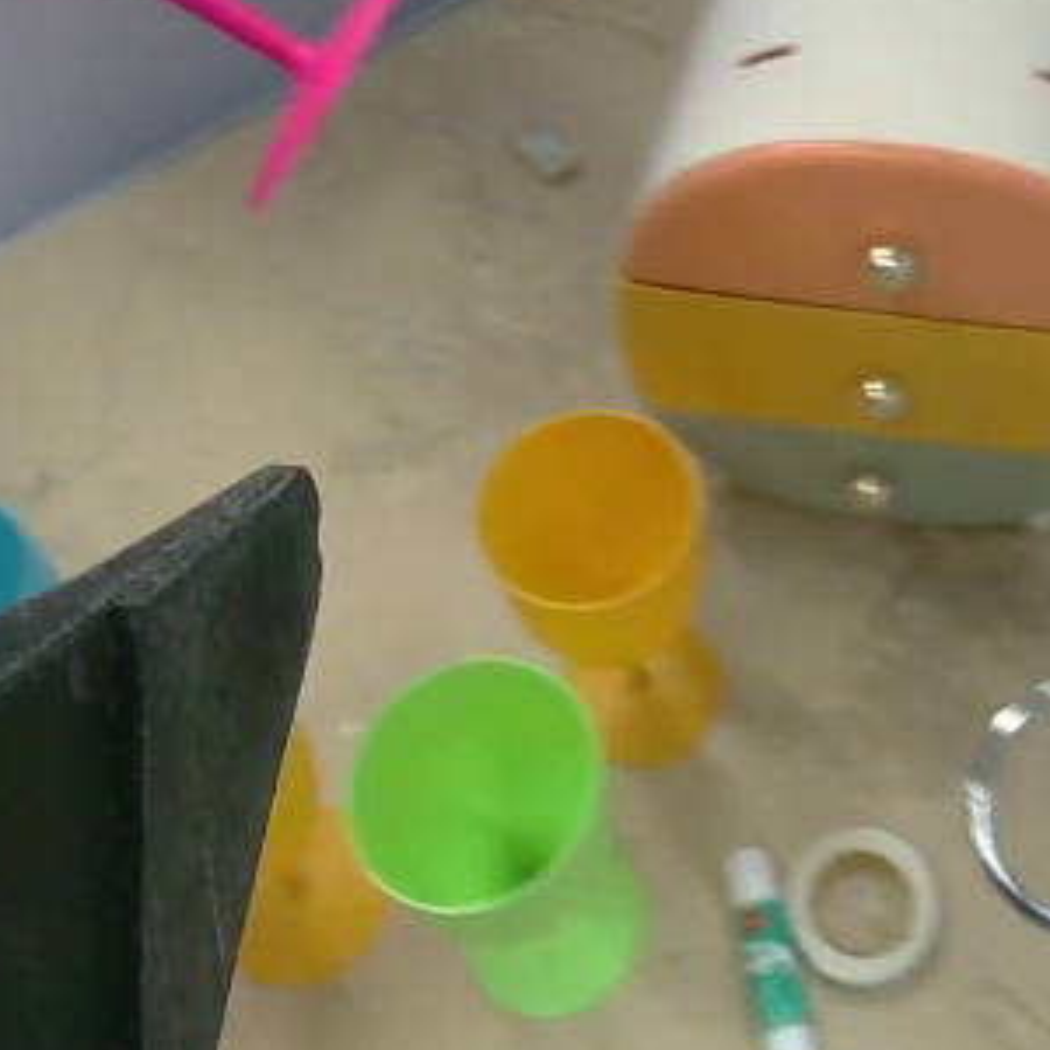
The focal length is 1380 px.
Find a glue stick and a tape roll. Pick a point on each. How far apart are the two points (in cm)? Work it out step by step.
Glue stick: pixel (764, 932), depth: about 54.7 cm
Tape roll: pixel (834, 960), depth: about 54.5 cm
Offset across the image: about 3.0 cm
Depth offset = 54.7 - 54.5 = 0.2 cm
Straight-line distance = sqrt(offset across the image^2 + depth offset^2) = sqrt(3.0^2 + 0.2^2) = 3.0 cm
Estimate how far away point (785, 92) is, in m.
0.515
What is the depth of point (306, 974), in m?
0.559
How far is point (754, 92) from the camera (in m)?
0.525
